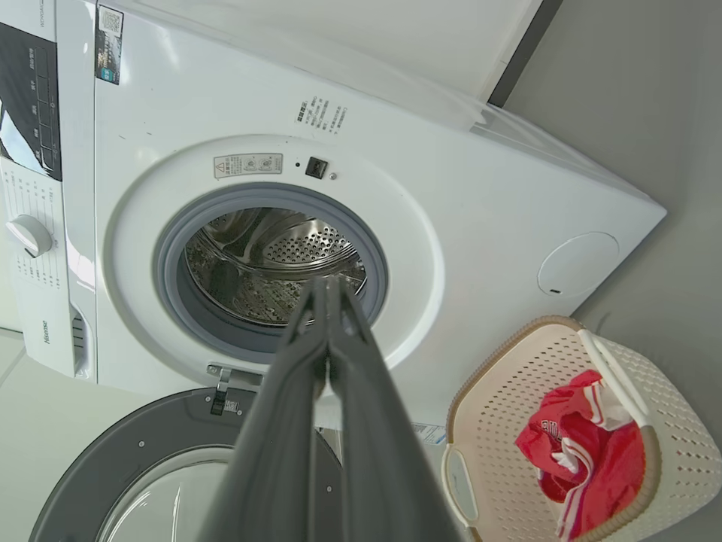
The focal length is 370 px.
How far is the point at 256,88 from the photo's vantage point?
36.3 centimetres

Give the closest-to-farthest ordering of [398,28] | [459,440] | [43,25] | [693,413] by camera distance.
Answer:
[43,25]
[693,413]
[459,440]
[398,28]

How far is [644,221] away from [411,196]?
0.323 meters

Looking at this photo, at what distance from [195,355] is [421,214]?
0.446 m

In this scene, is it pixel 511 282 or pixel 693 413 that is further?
pixel 511 282

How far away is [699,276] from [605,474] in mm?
272

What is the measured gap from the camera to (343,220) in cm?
48.7

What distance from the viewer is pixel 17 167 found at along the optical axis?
1.303 ft

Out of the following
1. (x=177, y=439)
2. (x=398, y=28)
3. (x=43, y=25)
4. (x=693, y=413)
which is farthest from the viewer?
(x=398, y=28)

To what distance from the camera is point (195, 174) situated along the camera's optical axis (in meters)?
0.428

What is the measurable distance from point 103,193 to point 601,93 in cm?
83.4

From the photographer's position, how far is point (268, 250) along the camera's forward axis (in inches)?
36.27

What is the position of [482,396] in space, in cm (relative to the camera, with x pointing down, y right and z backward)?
(20.3, 19.4, -62.6)

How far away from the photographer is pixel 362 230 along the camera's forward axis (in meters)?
0.500

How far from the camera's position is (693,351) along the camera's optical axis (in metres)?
0.479

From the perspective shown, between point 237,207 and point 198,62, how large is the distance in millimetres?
169

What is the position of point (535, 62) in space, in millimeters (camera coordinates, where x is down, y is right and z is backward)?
(-491, 408, -905)

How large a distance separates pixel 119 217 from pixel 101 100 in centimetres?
14.7

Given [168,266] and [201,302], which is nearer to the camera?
[168,266]

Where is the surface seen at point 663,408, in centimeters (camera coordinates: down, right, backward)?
(14.0, 30.8, -40.1)

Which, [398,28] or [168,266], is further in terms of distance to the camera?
[398,28]

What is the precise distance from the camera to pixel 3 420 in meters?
1.035

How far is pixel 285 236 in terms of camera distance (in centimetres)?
90.4
